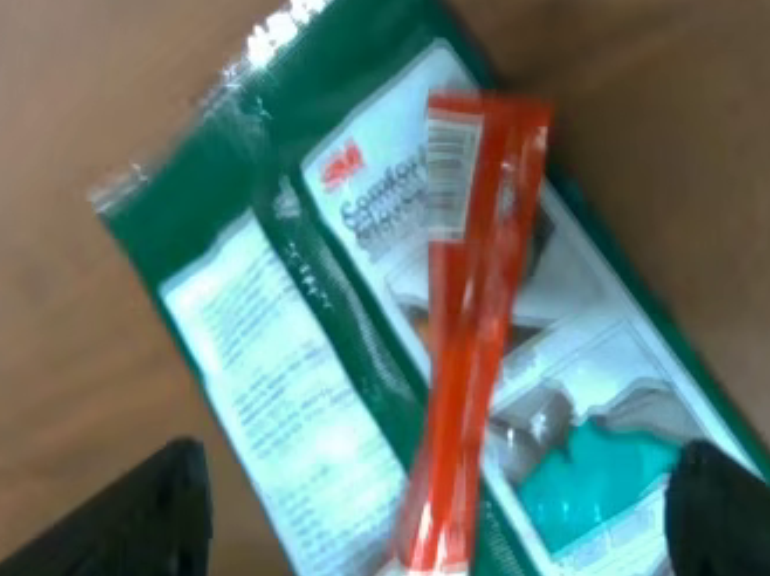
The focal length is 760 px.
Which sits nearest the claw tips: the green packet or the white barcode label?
white barcode label
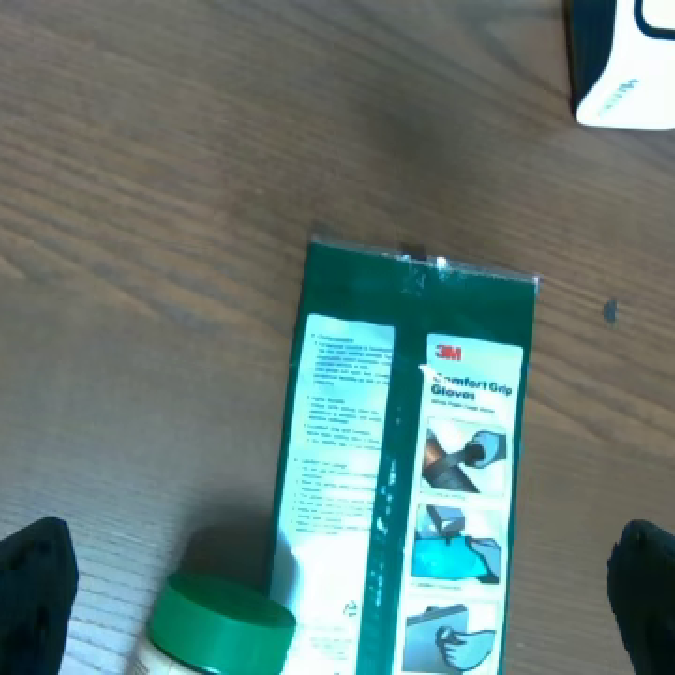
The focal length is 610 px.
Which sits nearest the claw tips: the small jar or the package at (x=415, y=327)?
small jar
